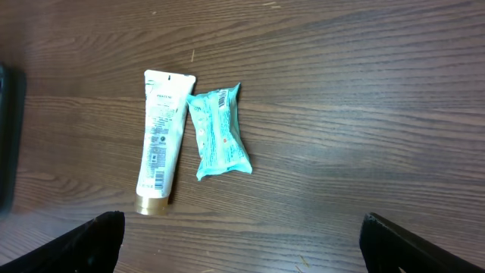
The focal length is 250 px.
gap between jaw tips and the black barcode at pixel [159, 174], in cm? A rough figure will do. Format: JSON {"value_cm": 28}
